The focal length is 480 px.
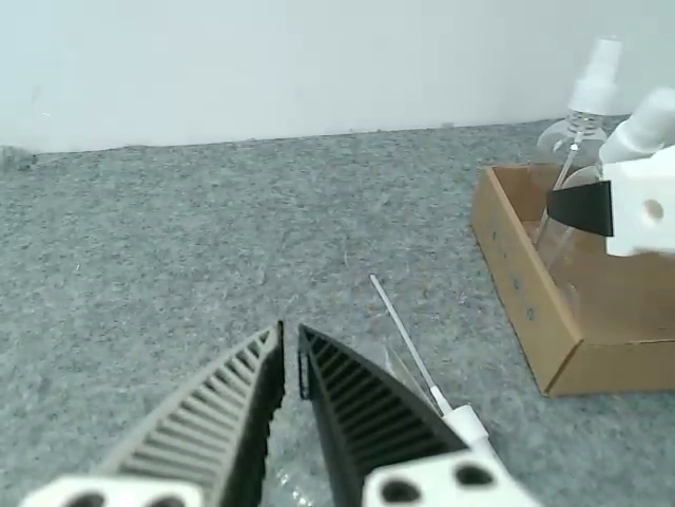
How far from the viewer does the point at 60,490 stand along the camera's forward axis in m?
0.07

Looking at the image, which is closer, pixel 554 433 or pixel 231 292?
pixel 554 433

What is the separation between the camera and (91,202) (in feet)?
1.29

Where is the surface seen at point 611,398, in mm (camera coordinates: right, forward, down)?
(156, 271, 81)

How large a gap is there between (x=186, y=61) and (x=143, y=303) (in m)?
0.22

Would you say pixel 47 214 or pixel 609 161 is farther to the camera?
pixel 47 214

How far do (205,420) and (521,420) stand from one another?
0.724ft

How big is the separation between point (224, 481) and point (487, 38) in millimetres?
456

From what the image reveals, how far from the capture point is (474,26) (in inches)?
16.81

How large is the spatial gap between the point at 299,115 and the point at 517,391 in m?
0.32

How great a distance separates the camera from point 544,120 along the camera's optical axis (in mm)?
503

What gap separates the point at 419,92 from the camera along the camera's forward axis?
1.516 feet

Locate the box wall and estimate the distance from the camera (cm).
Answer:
(527,306), 28.3 cm

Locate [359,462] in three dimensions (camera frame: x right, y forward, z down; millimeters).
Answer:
(4, 84, 36)

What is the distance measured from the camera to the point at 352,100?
459 mm

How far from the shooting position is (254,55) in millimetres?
417

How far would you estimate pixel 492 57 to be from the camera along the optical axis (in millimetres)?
449

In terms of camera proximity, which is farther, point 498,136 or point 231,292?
point 498,136
